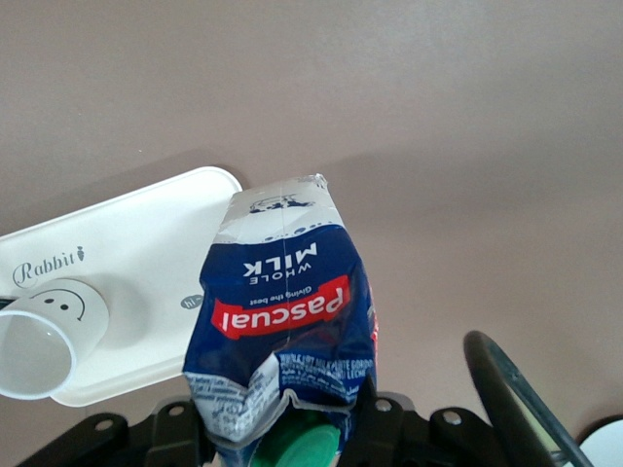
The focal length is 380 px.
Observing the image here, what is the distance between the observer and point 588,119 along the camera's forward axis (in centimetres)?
40.7

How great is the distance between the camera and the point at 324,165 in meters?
0.401

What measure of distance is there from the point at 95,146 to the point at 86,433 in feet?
1.140

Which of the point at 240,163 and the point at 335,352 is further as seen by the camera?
the point at 240,163

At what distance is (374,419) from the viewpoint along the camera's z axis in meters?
0.107

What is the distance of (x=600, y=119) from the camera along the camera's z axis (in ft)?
1.336

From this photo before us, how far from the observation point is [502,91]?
392 millimetres

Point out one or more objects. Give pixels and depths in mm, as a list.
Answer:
- tray (128, 234): 401 mm
- smiley cup (44, 341): 408 mm
- milk (283, 293): 134 mm

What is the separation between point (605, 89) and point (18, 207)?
2.075 ft

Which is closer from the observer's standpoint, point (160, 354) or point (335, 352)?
point (335, 352)

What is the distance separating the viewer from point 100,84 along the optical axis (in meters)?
0.361

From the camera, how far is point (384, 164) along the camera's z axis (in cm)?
40.5

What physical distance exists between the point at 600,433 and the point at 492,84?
509 millimetres

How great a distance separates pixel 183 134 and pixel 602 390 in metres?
0.638

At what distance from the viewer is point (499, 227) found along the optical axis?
0.436m

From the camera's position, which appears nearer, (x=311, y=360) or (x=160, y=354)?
(x=311, y=360)

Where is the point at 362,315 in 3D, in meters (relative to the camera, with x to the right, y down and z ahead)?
(0.016, 0.027, 0.127)

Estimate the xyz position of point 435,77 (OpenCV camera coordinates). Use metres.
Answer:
(0.124, -0.161, 0.383)
